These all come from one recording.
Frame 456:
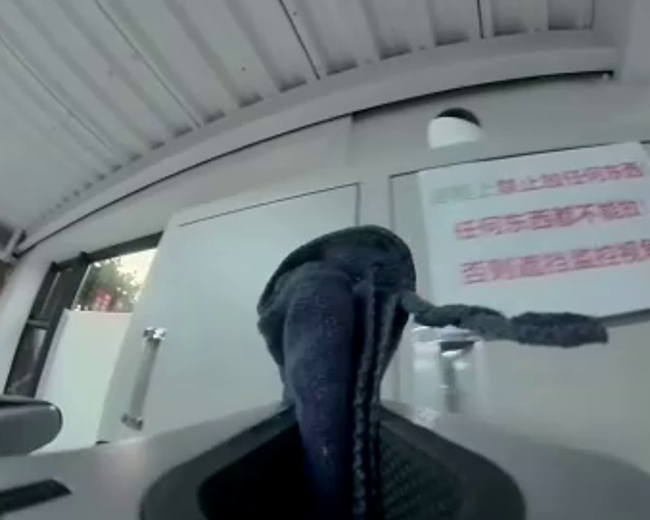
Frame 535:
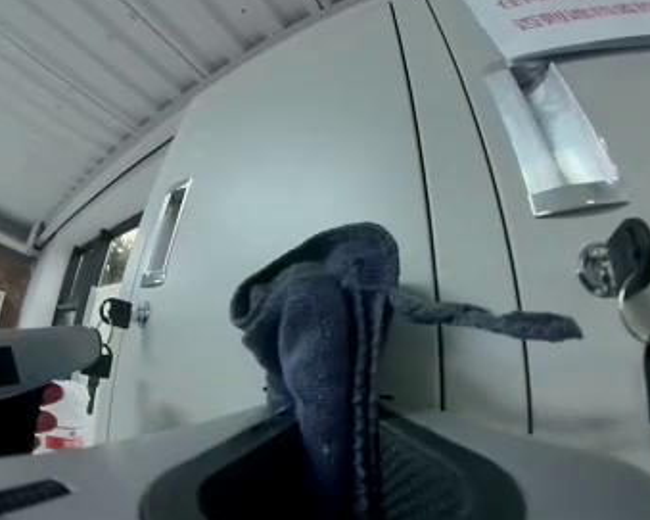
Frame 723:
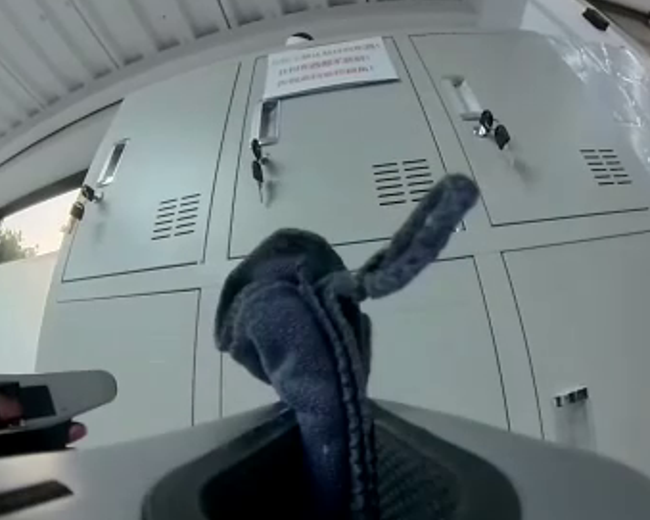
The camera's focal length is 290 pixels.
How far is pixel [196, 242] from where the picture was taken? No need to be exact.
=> 0.33 m
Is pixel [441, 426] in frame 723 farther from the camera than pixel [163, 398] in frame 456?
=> no
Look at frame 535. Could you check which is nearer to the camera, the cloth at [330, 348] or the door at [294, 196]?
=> the cloth
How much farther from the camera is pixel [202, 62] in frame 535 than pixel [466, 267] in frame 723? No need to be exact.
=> 1.01 m
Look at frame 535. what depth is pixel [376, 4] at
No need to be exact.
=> 0.22 m
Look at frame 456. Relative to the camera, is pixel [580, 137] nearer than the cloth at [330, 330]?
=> no
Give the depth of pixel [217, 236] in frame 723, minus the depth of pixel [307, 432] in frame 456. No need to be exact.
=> 0.27 m
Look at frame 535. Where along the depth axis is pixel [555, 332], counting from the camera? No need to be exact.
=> 0.09 m
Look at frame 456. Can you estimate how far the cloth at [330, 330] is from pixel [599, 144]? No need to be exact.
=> 0.29 m
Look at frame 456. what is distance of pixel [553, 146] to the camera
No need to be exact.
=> 0.21 m
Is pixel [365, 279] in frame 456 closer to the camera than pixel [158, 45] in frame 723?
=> yes
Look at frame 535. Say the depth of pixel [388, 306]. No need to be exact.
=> 0.08 m
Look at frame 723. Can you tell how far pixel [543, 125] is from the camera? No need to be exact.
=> 0.33 m
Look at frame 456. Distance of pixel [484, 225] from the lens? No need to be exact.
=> 0.20 m
